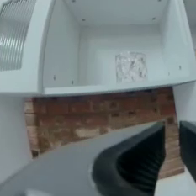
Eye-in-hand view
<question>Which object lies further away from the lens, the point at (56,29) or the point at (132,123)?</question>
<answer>the point at (132,123)</answer>
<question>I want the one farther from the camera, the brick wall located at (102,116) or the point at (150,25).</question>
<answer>the brick wall located at (102,116)</answer>
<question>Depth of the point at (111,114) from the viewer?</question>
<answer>around 64.1 centimeters</answer>
